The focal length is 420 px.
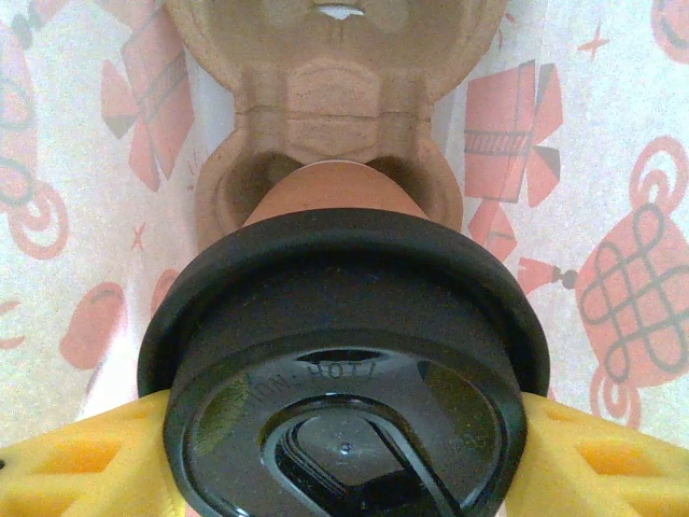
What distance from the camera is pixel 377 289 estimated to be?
72 millimetres

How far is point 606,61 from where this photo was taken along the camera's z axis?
0.326 feet

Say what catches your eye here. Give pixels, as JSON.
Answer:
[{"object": "pulp cup carrier", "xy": [322, 85]}]

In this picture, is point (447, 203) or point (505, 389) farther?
point (447, 203)

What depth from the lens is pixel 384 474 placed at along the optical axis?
0.277 ft

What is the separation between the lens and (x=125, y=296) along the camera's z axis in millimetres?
122

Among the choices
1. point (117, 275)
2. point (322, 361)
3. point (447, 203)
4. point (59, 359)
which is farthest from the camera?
point (447, 203)

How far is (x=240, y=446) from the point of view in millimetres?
78

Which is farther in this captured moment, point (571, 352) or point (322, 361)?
point (571, 352)

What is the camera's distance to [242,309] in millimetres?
75

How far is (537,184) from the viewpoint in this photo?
13.2cm

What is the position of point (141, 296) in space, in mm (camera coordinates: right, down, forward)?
(-62, 12, 132)

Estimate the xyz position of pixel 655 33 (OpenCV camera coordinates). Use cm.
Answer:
(6.4, -4.5, 8.5)

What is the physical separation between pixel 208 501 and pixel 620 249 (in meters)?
0.104

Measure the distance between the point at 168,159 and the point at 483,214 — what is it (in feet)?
0.408

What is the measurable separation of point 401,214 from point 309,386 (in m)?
0.035

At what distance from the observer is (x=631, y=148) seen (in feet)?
0.301
